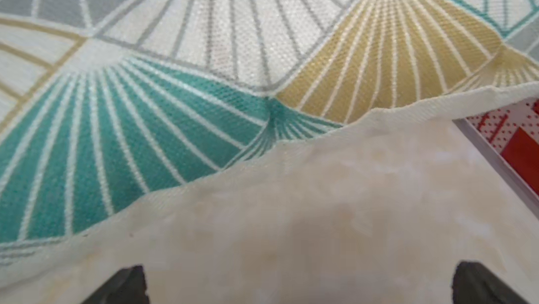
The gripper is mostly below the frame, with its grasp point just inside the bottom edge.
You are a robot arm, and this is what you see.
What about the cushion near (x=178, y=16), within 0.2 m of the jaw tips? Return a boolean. true
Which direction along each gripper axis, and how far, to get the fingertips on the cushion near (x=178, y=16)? 0.044 m to the left, 0.059 m up, 0.065 m forward
